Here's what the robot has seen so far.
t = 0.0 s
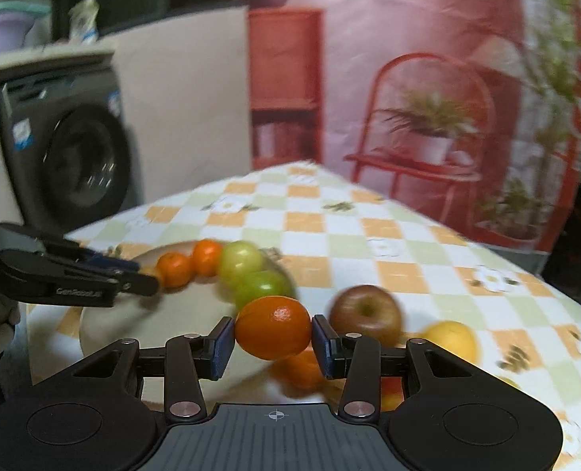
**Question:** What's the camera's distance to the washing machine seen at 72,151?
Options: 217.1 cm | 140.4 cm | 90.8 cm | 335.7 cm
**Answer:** 90.8 cm

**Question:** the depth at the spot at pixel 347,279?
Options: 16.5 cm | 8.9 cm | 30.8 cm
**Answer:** 30.8 cm

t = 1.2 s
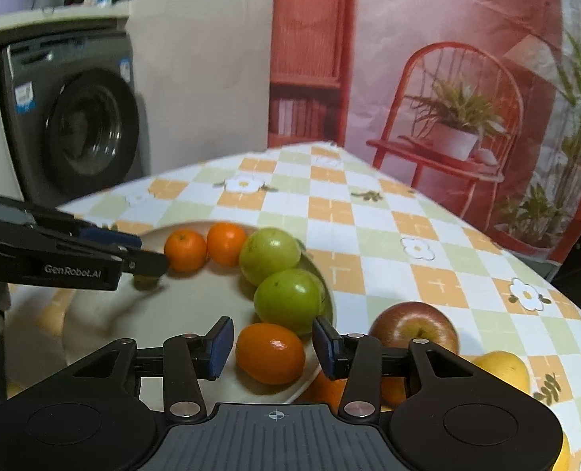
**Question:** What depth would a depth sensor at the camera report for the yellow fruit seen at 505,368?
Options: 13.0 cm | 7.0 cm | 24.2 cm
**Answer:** 13.0 cm

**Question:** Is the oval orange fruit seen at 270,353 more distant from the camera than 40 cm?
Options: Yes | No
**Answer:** No

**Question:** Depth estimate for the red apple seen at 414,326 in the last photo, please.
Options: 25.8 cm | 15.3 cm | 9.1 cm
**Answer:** 15.3 cm

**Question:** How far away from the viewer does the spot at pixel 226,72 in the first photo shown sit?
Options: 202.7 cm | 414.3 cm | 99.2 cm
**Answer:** 99.2 cm

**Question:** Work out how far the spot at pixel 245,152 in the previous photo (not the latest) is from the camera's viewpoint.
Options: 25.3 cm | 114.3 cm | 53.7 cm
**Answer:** 114.3 cm

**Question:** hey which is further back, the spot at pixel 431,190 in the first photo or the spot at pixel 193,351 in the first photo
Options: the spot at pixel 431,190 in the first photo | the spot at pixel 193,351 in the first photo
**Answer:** the spot at pixel 431,190 in the first photo

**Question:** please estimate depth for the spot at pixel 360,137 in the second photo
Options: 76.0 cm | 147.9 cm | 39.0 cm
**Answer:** 76.0 cm

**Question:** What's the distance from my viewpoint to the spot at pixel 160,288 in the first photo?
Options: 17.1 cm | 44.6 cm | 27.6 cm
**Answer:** 27.6 cm

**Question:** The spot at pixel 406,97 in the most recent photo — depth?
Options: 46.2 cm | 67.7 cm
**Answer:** 67.7 cm

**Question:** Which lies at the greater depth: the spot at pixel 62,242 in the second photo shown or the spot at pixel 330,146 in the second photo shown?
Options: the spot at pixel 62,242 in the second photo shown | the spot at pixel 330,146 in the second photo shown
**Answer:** the spot at pixel 330,146 in the second photo shown

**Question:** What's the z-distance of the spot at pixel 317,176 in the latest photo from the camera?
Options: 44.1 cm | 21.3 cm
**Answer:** 44.1 cm

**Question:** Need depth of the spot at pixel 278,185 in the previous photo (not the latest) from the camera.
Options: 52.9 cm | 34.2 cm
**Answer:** 52.9 cm

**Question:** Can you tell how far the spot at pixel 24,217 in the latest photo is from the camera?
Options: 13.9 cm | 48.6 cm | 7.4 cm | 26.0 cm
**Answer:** 13.9 cm

